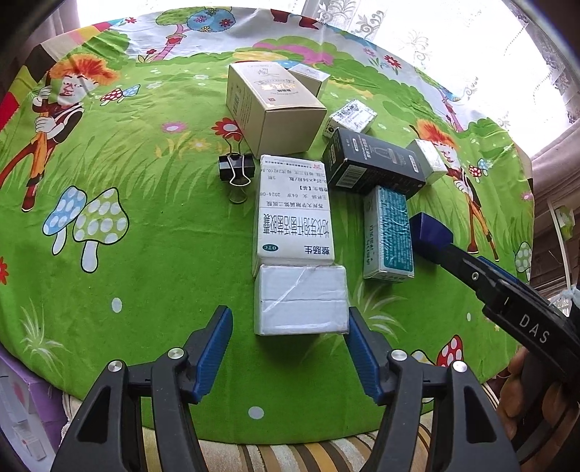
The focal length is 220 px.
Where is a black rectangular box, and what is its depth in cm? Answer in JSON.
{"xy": [359, 163], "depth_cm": 14.6}
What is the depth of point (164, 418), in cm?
4.3
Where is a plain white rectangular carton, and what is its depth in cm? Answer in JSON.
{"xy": [297, 300], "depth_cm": 10.3}
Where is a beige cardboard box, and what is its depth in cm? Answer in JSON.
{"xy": [278, 117], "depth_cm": 13.5}
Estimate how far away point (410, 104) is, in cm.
29.9
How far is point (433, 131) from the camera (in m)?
0.29
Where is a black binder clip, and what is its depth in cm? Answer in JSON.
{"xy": [236, 166], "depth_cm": 14.2}
